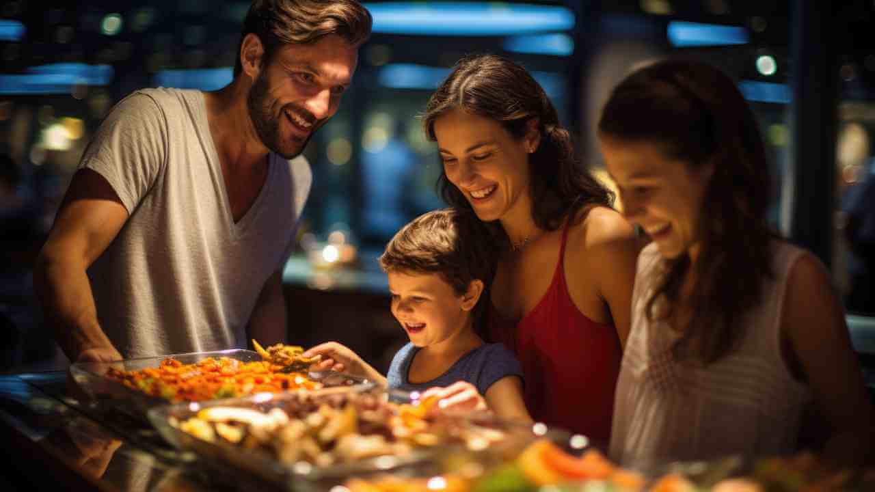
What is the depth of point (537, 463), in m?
1.134
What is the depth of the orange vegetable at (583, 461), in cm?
116.8
